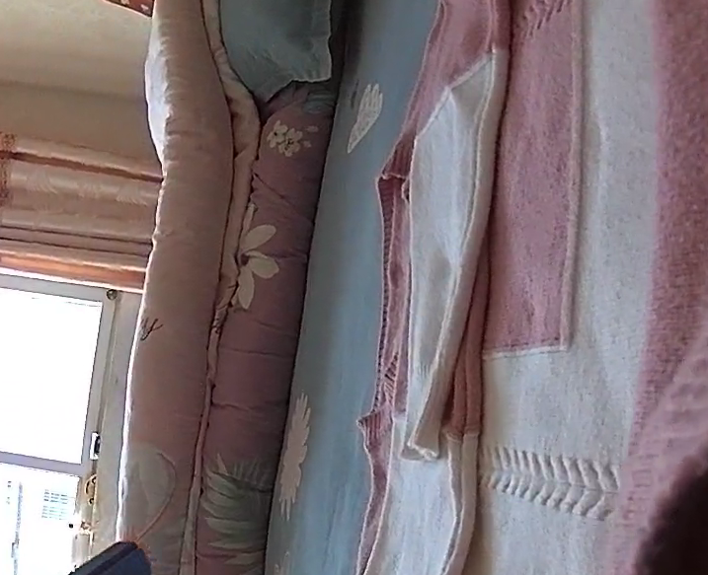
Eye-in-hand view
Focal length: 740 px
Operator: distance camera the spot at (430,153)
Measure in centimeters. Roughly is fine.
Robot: 47 centimeters or so.
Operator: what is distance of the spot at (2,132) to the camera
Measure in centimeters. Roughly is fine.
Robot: I'd estimate 244 centimeters.
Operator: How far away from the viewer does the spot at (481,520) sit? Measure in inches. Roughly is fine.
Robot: Roughly 13 inches from the viewpoint.
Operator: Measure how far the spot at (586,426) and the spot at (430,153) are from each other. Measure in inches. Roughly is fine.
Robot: Around 10 inches, point to point.
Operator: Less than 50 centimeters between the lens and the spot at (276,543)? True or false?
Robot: False
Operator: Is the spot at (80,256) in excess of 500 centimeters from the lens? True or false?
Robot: False
